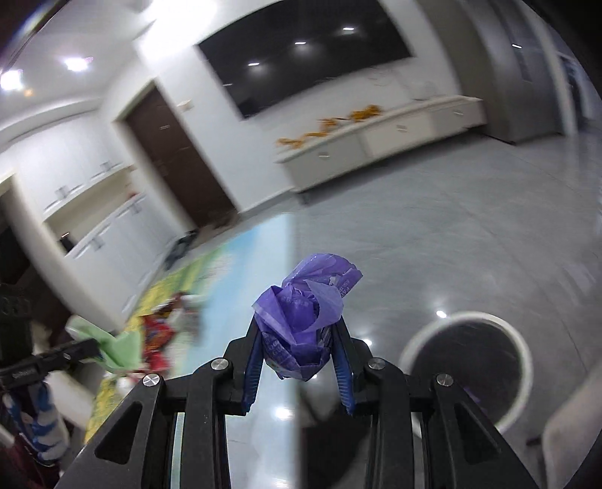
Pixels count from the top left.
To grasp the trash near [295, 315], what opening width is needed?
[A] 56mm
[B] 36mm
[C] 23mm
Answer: [B] 36mm
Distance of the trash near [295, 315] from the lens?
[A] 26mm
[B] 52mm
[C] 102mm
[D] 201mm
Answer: [C] 102mm
